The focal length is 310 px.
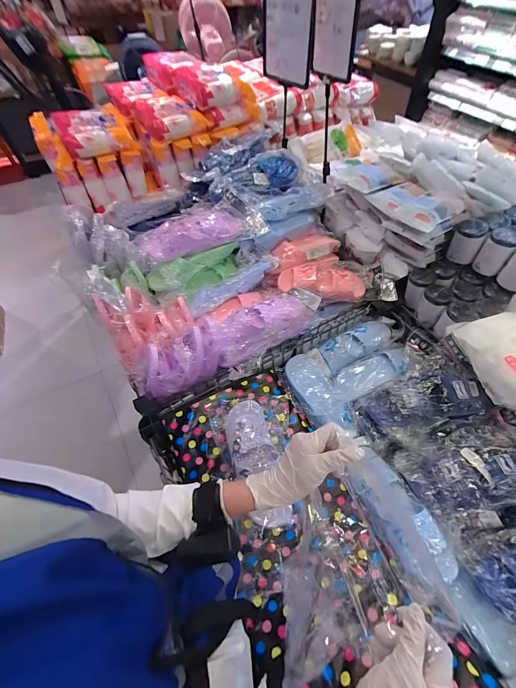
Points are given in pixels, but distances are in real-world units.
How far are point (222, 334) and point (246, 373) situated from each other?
5.02 inches

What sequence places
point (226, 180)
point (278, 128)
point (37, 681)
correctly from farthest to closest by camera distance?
point (278, 128) > point (226, 180) > point (37, 681)

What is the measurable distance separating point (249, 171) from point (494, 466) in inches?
45.42

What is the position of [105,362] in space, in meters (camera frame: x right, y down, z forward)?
(-0.989, 0.118, 2.083)

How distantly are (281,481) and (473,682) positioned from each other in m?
0.46

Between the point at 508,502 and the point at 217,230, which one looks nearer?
the point at 508,502

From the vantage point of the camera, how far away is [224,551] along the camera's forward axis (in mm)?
359

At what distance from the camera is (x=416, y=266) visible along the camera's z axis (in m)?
0.95

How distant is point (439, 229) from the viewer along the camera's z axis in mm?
875

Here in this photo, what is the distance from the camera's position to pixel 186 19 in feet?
6.04

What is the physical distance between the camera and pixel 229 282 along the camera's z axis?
97.7cm

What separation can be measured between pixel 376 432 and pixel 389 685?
53.9 centimetres

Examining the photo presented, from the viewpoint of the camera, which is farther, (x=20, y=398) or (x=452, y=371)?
(x=20, y=398)

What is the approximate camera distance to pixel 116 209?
48.60 inches

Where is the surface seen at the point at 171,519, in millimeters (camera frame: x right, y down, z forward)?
(-106, 220, 392)

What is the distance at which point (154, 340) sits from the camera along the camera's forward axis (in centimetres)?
78.1

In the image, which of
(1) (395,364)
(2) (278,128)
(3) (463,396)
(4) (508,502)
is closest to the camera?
(4) (508,502)

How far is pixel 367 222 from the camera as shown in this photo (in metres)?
1.05

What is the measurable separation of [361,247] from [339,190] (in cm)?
25.8

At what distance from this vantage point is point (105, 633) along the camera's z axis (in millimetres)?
205

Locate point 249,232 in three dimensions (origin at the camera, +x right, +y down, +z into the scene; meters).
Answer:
(-0.024, -0.358, 0.994)

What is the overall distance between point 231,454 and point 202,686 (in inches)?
15.89

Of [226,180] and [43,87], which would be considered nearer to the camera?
[226,180]
